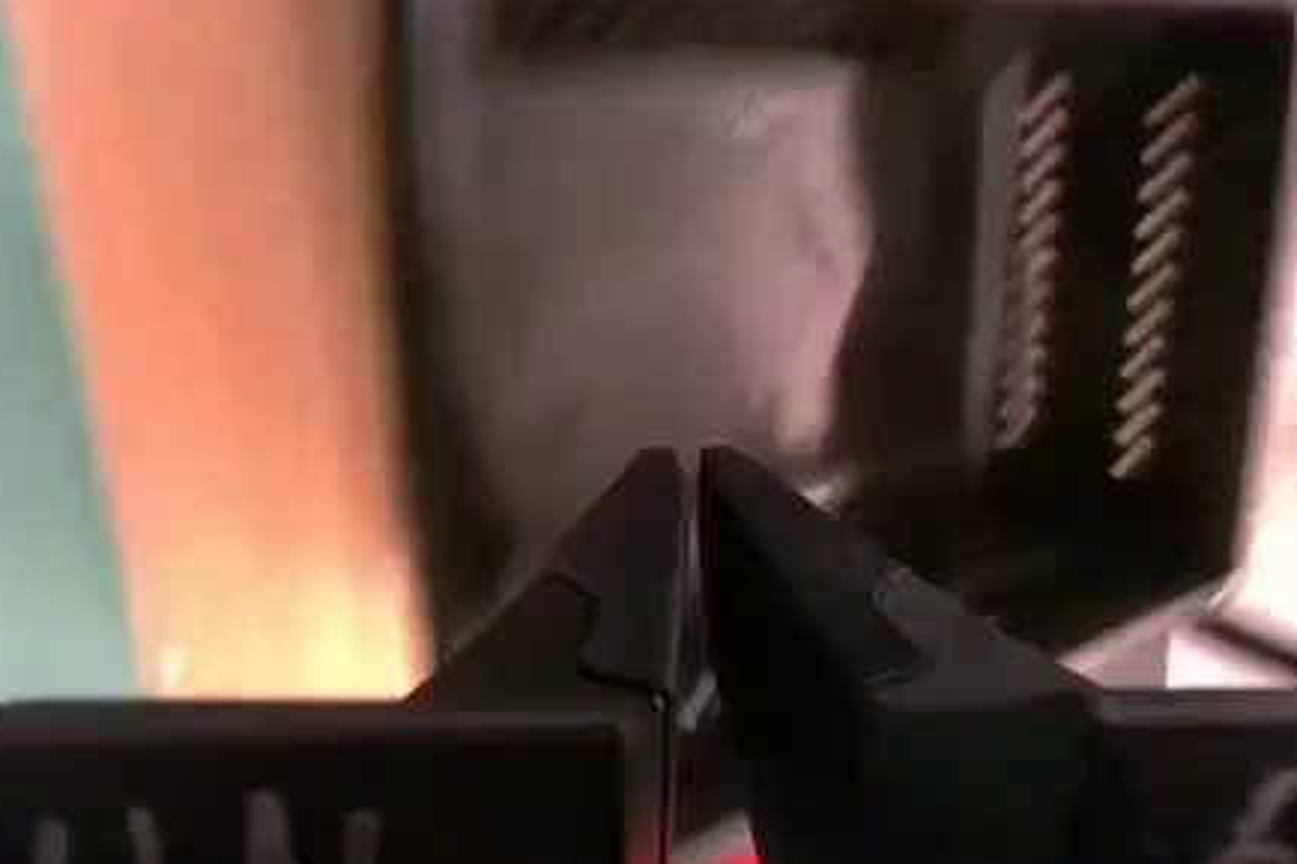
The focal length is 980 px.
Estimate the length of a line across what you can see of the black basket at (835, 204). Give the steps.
Actual span ≈ 15.1 cm
Opposite edges: (401, 278), (1262, 290)
Span in the image = √((1262 − 401)² + (290 − 278)²) = 861 px
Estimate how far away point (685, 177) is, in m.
0.180
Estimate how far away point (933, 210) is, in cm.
20.4
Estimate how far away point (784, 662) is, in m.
0.075
